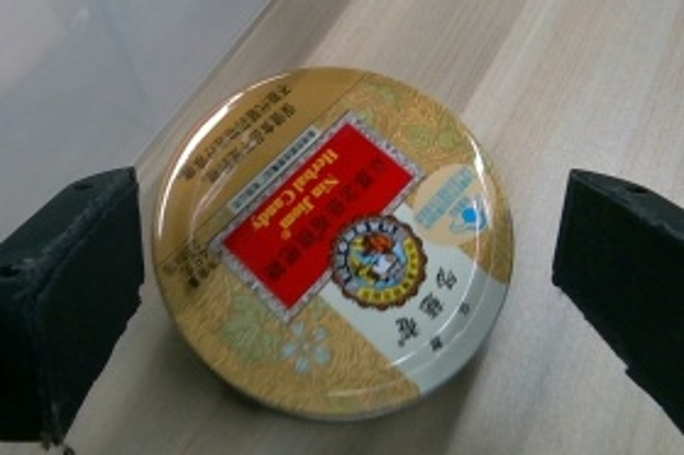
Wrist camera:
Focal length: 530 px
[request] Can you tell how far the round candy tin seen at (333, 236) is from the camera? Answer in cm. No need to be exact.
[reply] 10 cm
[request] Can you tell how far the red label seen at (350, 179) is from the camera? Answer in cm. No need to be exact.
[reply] 11 cm
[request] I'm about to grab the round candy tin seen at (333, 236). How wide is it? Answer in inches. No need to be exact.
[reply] 3 in
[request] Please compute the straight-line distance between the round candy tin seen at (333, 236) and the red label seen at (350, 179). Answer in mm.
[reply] 12 mm
